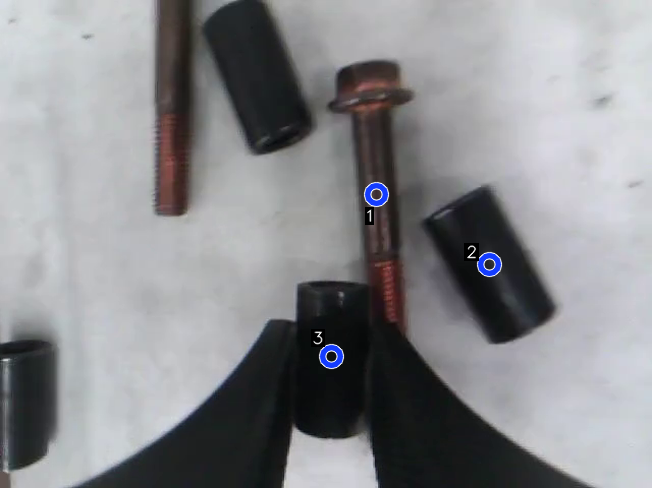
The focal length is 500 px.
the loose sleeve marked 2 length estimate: 35 mm
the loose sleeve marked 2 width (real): 18 mm
